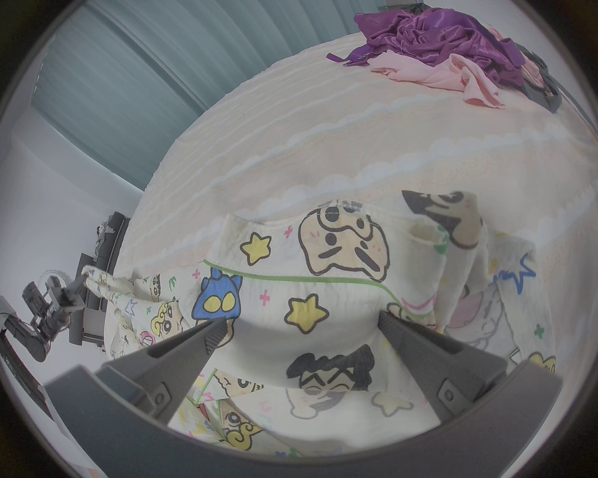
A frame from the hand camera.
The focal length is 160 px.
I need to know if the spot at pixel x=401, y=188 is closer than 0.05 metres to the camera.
Nope.
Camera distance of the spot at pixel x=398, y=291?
0.068 metres.
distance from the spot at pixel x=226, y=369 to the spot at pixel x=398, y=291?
0.109 metres.
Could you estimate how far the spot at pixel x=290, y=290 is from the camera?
0.087 metres.
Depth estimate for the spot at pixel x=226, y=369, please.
0.079 metres.
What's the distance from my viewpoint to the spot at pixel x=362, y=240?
0.081 metres.
